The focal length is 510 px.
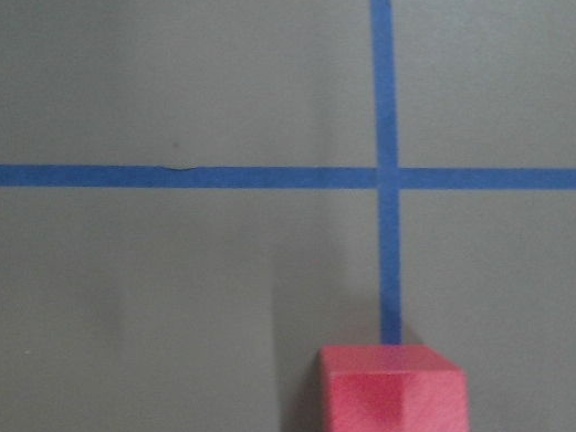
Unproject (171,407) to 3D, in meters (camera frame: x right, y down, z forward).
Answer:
(-0.054, 0.088, 0.235)

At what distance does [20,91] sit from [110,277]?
0.10 metres

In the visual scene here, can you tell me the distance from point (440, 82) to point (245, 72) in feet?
0.31

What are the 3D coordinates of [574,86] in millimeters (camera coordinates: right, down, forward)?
(140, -63, 252)

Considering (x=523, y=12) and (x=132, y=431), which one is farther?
(x=523, y=12)

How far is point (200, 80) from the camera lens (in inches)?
9.74

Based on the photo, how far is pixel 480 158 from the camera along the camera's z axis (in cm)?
24.7

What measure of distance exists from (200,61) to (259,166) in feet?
0.19

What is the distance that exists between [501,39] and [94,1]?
0.20 metres

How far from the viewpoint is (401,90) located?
9.81 inches

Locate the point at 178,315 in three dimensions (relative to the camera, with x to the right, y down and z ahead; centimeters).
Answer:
(-5.1, 4.6, 23.8)

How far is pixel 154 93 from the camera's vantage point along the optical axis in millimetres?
247

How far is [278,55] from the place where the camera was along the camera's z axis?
249 millimetres

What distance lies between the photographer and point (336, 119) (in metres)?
0.25

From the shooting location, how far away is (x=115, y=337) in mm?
236

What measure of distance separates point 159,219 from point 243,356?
0.07m

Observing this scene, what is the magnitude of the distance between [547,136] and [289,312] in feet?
0.50

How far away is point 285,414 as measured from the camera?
23.6 cm

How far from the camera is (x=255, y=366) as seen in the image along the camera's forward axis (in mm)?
237
